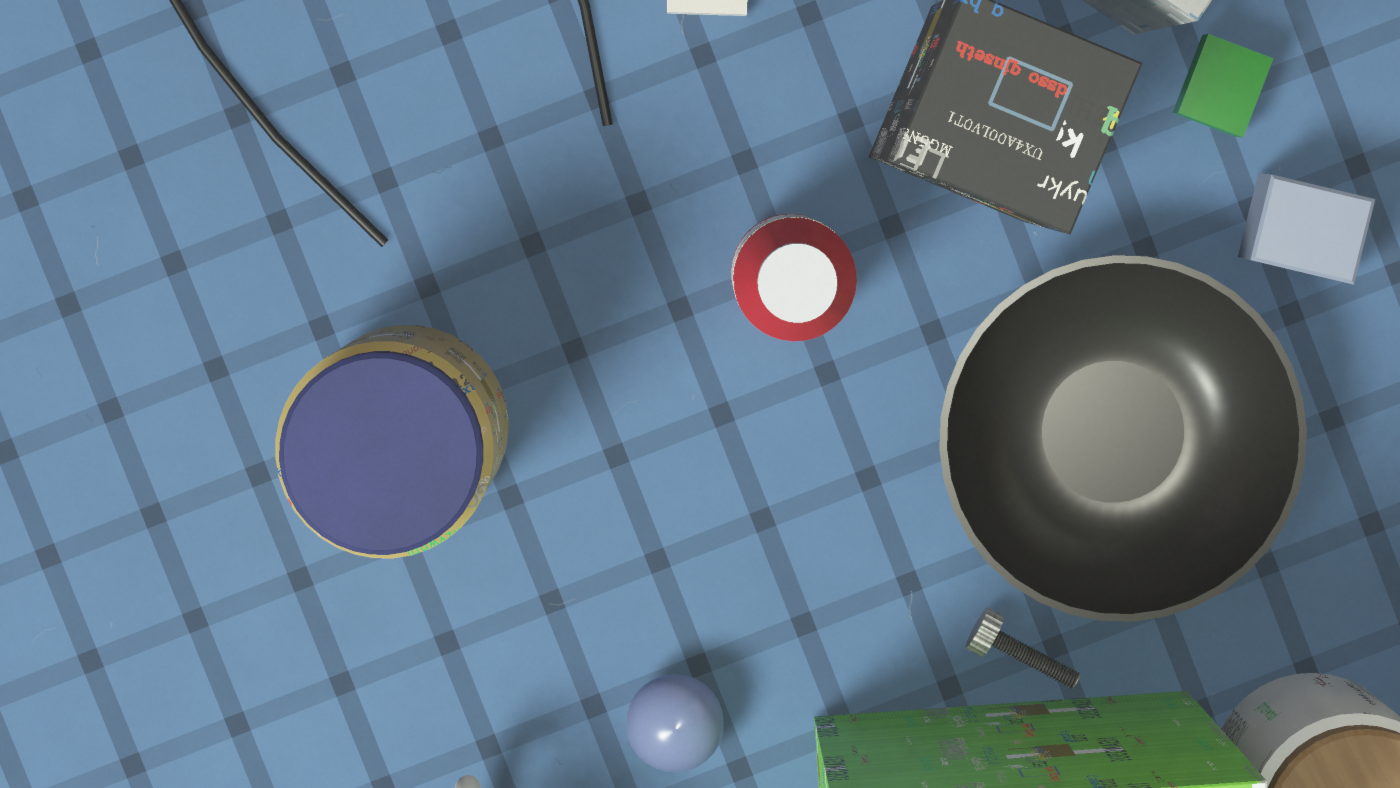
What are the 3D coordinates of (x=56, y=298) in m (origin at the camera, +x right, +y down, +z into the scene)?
(-0.263, -0.039, 1.605)

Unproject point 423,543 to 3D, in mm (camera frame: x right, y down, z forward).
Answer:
(-103, 56, 1463)

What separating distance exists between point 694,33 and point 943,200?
0.402 feet

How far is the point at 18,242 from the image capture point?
1.603m

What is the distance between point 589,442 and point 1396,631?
34.1 cm

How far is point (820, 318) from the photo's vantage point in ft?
4.965

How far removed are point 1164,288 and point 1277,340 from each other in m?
0.051

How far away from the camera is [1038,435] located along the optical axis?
160.6cm

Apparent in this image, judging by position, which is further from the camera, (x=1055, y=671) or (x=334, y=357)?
(x=1055, y=671)

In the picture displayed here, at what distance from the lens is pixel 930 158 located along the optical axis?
55.28 inches

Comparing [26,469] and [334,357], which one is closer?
[334,357]

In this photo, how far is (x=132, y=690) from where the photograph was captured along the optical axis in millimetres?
1616

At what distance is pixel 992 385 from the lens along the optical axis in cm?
159.4

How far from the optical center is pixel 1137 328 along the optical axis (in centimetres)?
160.0

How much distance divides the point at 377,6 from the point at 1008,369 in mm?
296

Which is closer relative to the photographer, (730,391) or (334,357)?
(334,357)

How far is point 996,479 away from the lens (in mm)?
1599
